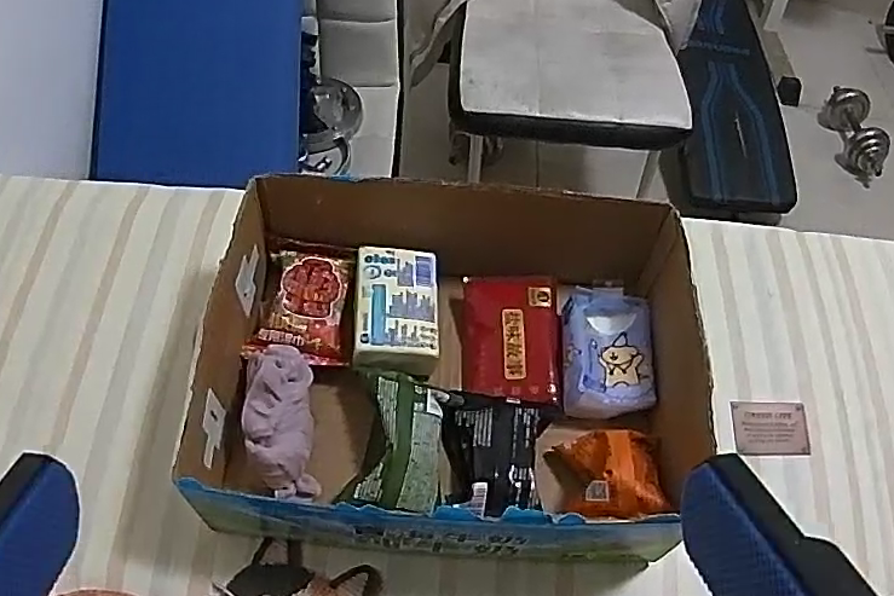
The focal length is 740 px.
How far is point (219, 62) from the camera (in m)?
1.023
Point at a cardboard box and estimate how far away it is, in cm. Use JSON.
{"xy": [480, 230], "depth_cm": 58.8}
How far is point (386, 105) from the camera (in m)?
1.214
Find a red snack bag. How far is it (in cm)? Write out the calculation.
Position in the image: (507, 317)
Opposite edges: (462, 341), (558, 341)
Span in pixels = 558 - 462 = 96 px
Physical span: about 7.6 cm
Depth = focal length * physical span / span in pixels = 740 * 7.6 / 96 = 58.6 cm
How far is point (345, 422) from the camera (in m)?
0.554
